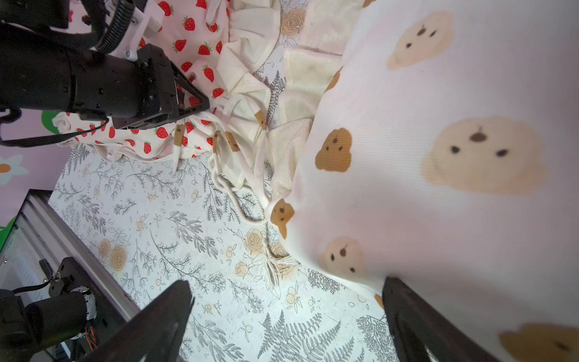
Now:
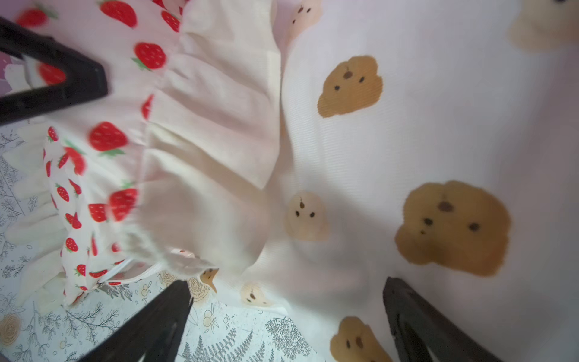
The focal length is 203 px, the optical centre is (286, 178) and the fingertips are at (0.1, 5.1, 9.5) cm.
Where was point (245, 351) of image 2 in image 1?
[330, 340]
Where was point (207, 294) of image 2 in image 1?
[291, 271]
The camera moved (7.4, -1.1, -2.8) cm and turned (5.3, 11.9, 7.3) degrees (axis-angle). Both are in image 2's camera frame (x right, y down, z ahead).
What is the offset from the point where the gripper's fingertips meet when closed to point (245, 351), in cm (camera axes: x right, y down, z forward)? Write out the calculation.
In image 1: (330, 340)
Lens distortion: small
Without the rotation = (330, 340) rotated by (-5.3, -11.9, -7.3) degrees = (311, 362)
Shift in x = 311 - 245 = 66 px
Pixels from centre = 311 - 286 = 25 px
Depth = (focal length * move right - pixels from centre * move ahead) / shift = (203 * 7.4 - 25 * (-2.8)) / 66 = (1502.2 - (-70)) / 66 = 1572.2 / 66 = 23.8 cm
Right of the camera ~ -4.8 cm
Down from the camera ~ 18.9 cm
From the fingertips = (right, down, depth) - fingertips = (-4.8, 18.9, 23.8) - (0.1, 5.1, 9.5) = (-4.9, 13.8, 14.3) cm
Between the fingers? no
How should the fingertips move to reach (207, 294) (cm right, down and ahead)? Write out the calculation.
In image 1: (291, 271)
Lens distortion: small
Without the rotation = (291, 271) rotated by (-5.3, -11.9, -7.3) degrees = (262, 297)
Shift in x = 262 - 207 = 55 px
Pixels from centre = 262 - 286 = -24 px
Depth = (focal length * move right - pixels from centre * move ahead) / shift = (203 * 7.4 - (-24) * (-2.8)) / 55 = (1502.2 - 67.2) / 55 = 1435 / 55 = 26.1 cm
Right of the camera ~ -10.1 cm
Down from the camera ~ 14.0 cm
From the fingertips = (right, down, depth) - fingertips = (-10.1, 14.0, 26.1) - (0.1, 5.1, 9.5) = (-10.2, 8.9, 16.6) cm
Between the fingers? no
